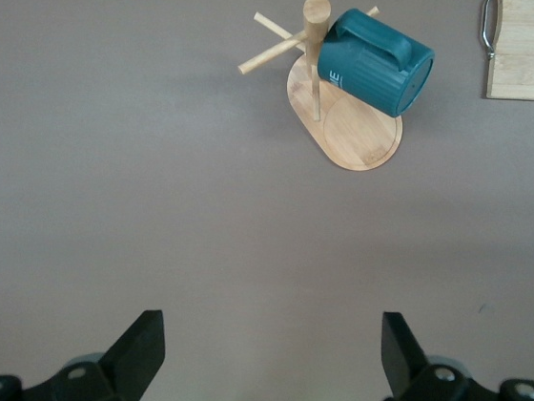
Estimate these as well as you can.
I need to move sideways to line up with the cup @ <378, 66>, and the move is 3.5 inches to the right.
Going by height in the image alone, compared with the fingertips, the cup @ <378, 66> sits higher.
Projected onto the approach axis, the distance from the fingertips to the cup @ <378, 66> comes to 8.2 inches.
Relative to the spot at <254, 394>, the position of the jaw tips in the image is higher.
